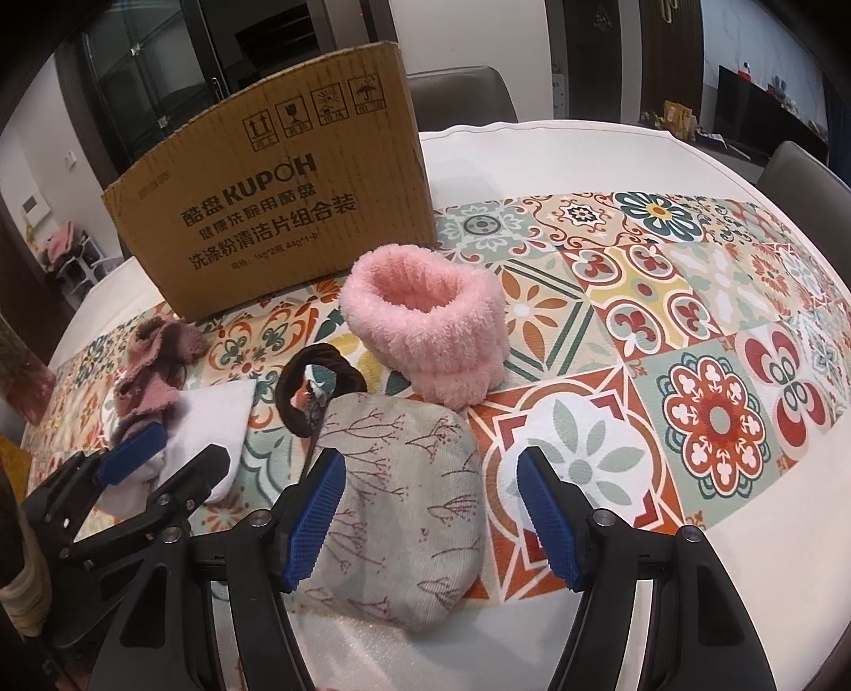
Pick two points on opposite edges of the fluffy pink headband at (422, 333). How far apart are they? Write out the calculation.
Real size ≈ 5.6 cm
Endpoints: (406, 378), (448, 262)
Size in pixels = √((448 - 406)² + (378 - 262)²) = 123 px
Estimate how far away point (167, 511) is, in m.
0.089
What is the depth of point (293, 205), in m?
0.177
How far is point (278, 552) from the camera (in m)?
0.065
